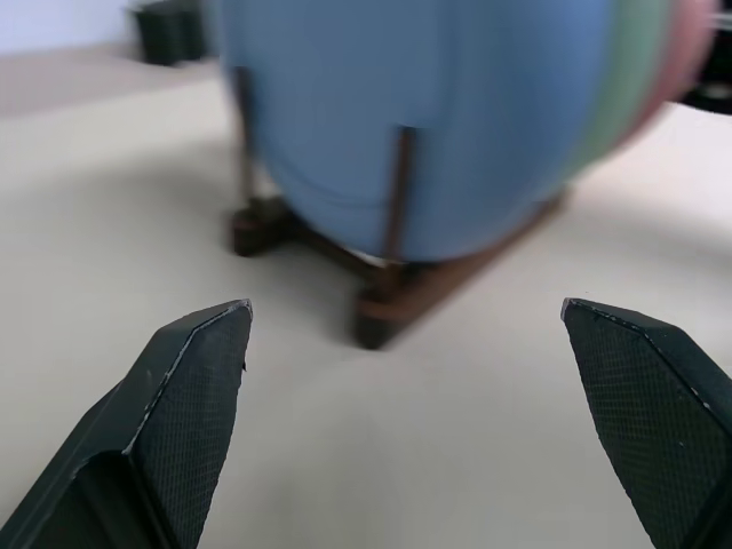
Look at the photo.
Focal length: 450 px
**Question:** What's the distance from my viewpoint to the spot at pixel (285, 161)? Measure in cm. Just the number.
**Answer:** 22.1

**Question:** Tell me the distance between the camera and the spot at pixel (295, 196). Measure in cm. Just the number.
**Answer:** 22.8

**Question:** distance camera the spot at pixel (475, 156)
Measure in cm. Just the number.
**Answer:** 15.9

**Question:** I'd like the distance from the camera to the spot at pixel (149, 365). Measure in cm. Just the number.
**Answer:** 6.7

